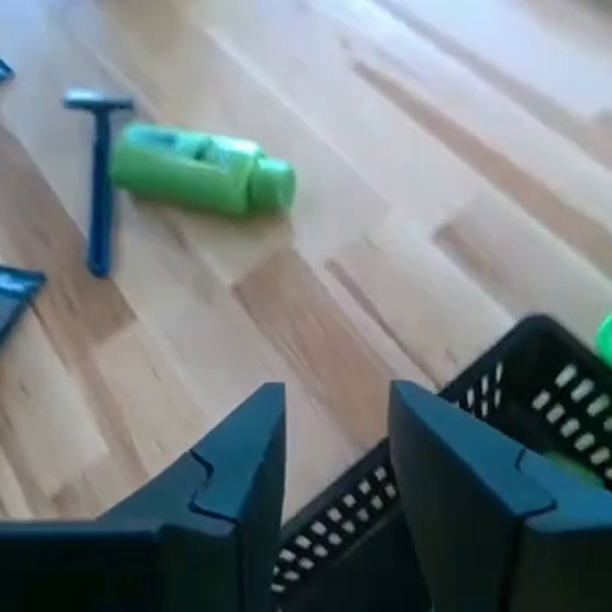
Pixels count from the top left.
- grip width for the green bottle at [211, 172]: 3.8 centimeters
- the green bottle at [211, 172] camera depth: 26.8 centimeters
